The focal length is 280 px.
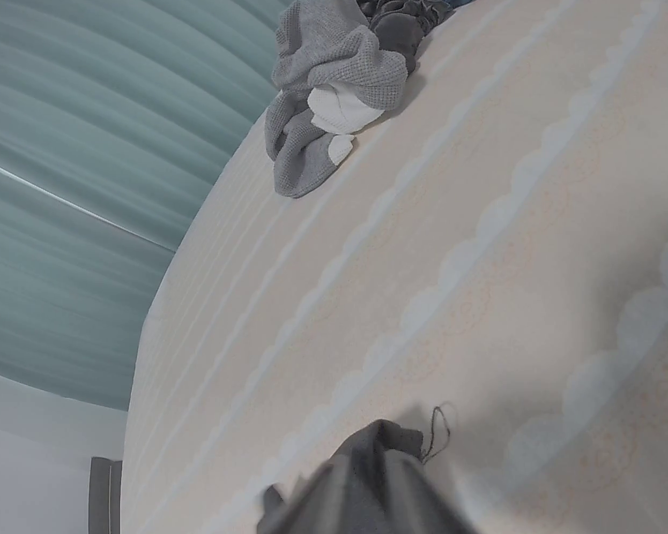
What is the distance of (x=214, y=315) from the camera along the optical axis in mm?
360

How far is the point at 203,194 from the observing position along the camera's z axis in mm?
1375

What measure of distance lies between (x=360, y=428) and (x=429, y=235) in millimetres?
107

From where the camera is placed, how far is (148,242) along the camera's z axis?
1.41 meters

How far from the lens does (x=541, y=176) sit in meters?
0.11

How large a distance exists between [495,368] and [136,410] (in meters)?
0.99

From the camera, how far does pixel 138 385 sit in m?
0.82

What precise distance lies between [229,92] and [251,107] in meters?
0.13

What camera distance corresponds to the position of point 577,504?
0.05 m

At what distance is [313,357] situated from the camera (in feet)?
0.56

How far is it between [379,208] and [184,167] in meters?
1.42

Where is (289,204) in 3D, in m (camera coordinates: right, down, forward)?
(-0.050, -0.070, 0.314)

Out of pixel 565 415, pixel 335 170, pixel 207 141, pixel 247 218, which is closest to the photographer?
pixel 565 415

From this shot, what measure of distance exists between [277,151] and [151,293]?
1608 mm

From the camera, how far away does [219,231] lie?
0.56 meters

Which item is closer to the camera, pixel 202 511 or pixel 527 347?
pixel 527 347

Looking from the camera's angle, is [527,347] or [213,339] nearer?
[527,347]

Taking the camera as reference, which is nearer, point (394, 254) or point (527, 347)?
point (527, 347)

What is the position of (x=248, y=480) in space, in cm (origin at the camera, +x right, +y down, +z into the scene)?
(-6.8, 15.5, 16.7)

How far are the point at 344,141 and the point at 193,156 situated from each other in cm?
130.5

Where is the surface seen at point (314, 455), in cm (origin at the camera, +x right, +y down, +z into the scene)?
(-1.3, 10.5, 13.5)

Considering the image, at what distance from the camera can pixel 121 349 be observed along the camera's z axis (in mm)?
1684

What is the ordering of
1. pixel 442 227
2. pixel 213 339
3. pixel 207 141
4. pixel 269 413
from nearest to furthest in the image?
pixel 442 227, pixel 269 413, pixel 213 339, pixel 207 141
